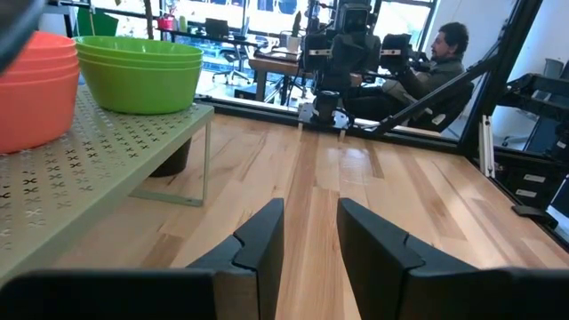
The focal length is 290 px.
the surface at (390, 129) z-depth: 73 cm
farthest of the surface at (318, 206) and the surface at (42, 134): The surface at (318, 206)
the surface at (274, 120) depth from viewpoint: 76 cm
